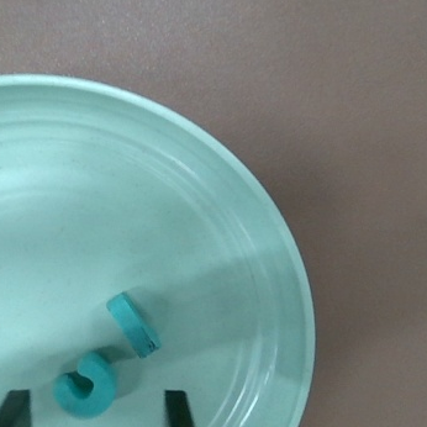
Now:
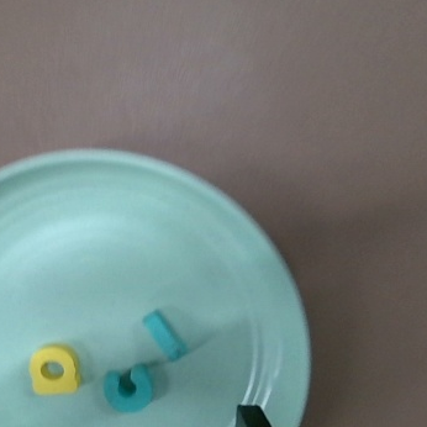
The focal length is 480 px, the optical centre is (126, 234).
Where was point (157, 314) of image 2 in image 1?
[125, 297]
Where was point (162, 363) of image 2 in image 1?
[129, 359]
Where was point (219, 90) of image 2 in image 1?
[221, 9]
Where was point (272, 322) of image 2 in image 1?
[269, 311]
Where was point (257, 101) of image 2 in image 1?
[268, 28]
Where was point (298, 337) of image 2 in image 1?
[302, 330]
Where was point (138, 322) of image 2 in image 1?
[101, 307]
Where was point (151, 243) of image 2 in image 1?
[122, 206]
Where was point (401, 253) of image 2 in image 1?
[419, 231]
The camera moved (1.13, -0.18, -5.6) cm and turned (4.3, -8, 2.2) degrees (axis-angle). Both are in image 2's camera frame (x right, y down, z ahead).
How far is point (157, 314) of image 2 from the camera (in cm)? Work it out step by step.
Same point in image 1: (125, 297)
Lens distortion: small
With the camera's turn undone = (125, 297) rotated by (-4.3, 8, -2.2) degrees = (196, 334)
Disparity in x = 196 - 157 = 39 px
Pixels from centre = 196 - 126 = 70 px
Depth = (focal length * move right - pixels from centre * move ahead) / disparity = (480 * 1.13 - 70 * (-5.6)) / 39 = (542.4 - (-392)) / 39 = 934.4 / 39 = 24.0 cm
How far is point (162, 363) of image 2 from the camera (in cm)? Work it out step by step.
Same point in image 1: (129, 359)
Lens distortion: small
With the camera's turn undone = (129, 359) rotated by (-4.3, 8, -2.2) degrees = (203, 399)
Disparity in x = 203 - 162 = 41 px
Pixels from centre = 203 - 126 = 77 px
Depth = (focal length * move right - pixels from centre * move ahead) / disparity = (480 * 1.13 - 77 * (-5.6)) / 41 = (542.4 - (-431.2)) / 41 = 973.6 / 41 = 23.7 cm
